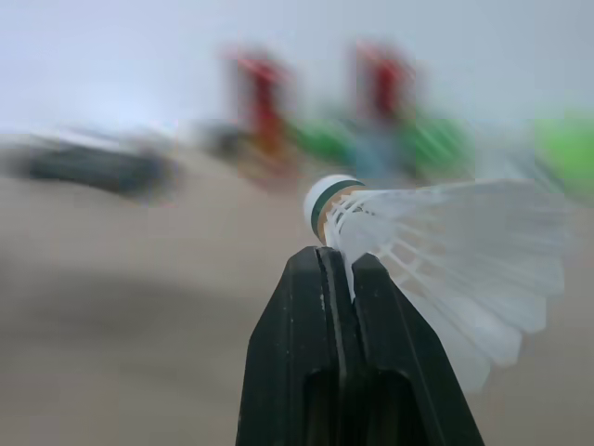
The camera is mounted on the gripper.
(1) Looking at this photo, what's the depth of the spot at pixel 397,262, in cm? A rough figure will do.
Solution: Close to 13 cm.
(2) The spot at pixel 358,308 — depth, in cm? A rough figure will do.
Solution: Its depth is about 7 cm.
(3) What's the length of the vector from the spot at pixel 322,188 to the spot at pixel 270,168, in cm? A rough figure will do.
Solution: It comes to 32 cm.
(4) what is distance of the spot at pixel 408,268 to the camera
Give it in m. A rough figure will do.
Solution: Approximately 0.14 m.
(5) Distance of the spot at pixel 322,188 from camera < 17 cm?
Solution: yep
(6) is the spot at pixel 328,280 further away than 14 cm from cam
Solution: nope
